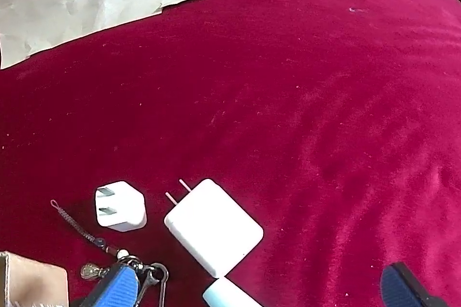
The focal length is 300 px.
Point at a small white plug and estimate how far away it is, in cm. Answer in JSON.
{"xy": [208, 222], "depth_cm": 17.6}
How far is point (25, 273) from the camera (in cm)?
13.8
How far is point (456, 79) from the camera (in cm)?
25.4
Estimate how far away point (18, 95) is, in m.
0.245
